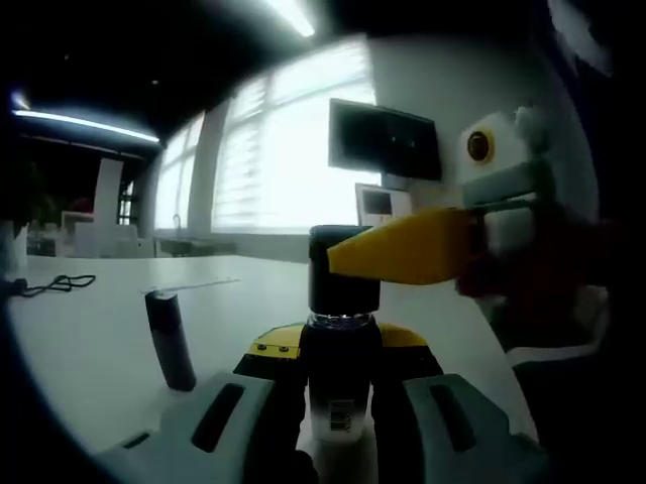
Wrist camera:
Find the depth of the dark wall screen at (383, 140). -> 97.8 centimetres
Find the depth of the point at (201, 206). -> 208.2 centimetres
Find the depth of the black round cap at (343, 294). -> 9.6 centimetres
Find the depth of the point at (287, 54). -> 159.6 centimetres
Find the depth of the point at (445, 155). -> 103.2 centimetres
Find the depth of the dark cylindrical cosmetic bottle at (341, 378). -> 8.6 centimetres
